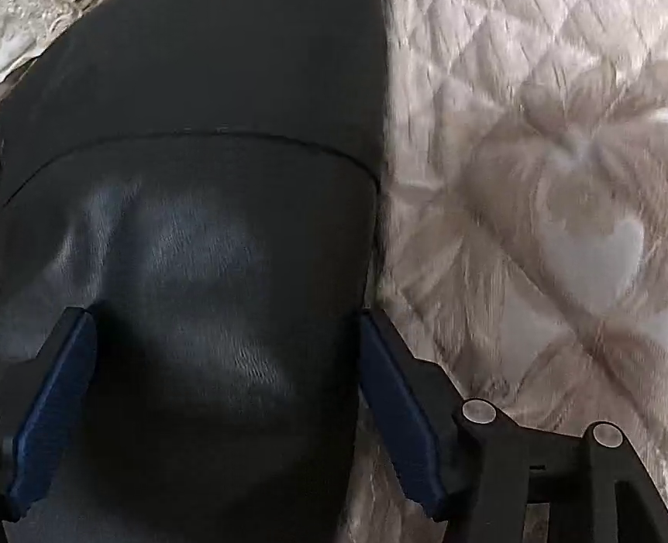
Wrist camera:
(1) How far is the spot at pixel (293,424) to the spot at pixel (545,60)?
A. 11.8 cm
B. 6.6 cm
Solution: A.
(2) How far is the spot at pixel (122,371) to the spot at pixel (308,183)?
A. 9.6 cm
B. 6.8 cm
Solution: B.
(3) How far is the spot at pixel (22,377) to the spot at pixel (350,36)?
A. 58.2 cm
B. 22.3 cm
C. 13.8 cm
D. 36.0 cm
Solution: C.
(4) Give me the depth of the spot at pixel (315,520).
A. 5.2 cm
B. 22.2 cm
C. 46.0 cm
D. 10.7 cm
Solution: D.
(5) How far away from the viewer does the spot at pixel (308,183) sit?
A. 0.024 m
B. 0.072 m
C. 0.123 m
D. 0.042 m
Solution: C.
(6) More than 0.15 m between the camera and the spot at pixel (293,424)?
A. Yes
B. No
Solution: B.
